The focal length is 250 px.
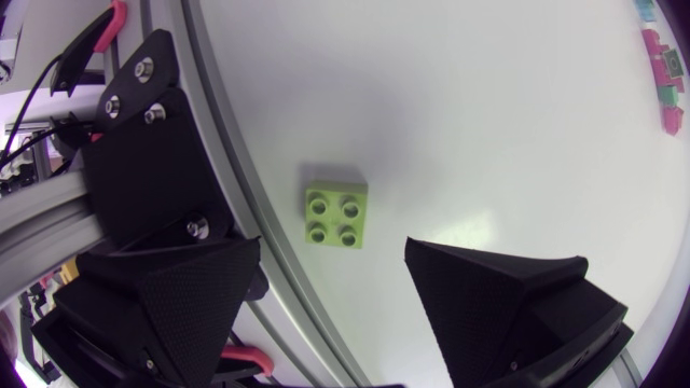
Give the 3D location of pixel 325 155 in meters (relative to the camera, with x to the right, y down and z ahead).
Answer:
(-0.006, -0.014, 0.137)

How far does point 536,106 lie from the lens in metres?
0.11

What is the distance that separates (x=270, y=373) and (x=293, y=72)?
201mm

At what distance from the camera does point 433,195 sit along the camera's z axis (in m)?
0.13

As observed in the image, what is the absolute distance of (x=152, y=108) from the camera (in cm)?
9.3

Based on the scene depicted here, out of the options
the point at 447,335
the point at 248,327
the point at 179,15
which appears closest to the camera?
the point at 447,335

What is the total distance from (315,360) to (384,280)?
0.241 feet

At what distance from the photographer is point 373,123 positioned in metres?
0.13

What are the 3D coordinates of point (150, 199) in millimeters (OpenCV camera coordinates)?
(-75, 7, 79)

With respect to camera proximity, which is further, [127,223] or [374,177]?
[374,177]

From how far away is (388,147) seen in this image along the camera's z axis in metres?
0.13

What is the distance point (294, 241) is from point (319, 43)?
0.12 m

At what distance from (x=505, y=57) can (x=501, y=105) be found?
0.03 m

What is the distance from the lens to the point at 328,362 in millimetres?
135

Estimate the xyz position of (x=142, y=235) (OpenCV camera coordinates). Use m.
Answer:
(-0.075, 0.021, 0.072)

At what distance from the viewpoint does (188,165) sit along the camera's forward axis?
0.314ft

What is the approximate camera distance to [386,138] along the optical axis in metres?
0.13

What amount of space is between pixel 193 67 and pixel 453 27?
5.75 inches

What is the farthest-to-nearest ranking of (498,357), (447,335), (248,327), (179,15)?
(248,327), (179,15), (447,335), (498,357)

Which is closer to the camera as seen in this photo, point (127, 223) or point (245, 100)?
point (127, 223)

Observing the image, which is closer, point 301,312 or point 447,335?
point 447,335

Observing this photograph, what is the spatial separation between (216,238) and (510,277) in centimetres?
11.7

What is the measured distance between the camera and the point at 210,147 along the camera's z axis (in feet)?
0.35
